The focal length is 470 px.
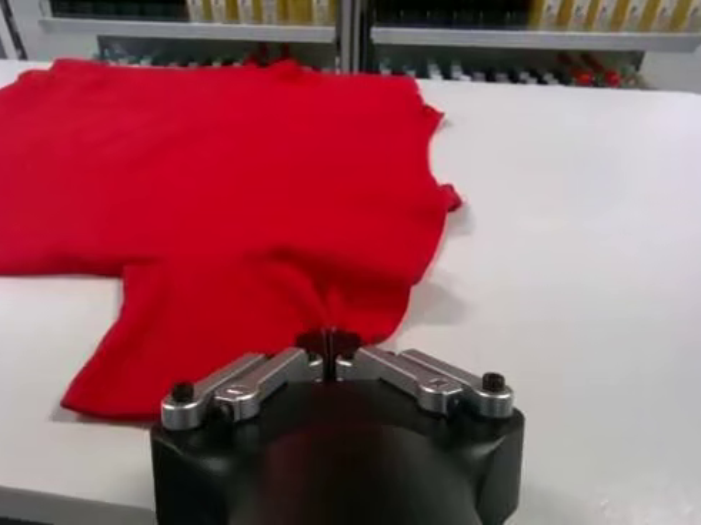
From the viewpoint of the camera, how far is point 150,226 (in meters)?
0.339

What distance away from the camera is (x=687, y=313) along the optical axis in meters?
0.288

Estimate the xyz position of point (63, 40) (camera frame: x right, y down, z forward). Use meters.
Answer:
(-0.942, -0.726, 1.523)

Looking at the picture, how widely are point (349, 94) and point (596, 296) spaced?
0.391 metres

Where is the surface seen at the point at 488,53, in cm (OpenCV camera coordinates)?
(45.1, -68.2, 155.8)

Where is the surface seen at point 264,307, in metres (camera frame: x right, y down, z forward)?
(-0.050, 0.026, 0.272)

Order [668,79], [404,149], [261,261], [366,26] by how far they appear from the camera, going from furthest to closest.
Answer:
[668,79]
[366,26]
[404,149]
[261,261]

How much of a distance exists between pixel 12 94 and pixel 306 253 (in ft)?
1.621

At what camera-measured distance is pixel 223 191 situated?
0.381 meters

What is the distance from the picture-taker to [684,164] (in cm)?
45.6

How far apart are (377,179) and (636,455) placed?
10.55 inches

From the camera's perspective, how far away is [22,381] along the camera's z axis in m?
0.234

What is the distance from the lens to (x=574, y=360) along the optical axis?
0.256 m

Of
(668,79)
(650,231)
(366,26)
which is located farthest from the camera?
(668,79)

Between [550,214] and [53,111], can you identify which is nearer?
[550,214]

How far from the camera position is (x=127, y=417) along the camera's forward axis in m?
0.217

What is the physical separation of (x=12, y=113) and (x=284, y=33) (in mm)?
977

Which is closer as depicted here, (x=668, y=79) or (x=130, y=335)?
(x=130, y=335)

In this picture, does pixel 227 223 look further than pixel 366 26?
No

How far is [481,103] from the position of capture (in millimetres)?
589

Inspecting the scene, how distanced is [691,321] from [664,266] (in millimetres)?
57

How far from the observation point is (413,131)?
49.0 cm

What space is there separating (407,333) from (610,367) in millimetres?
108
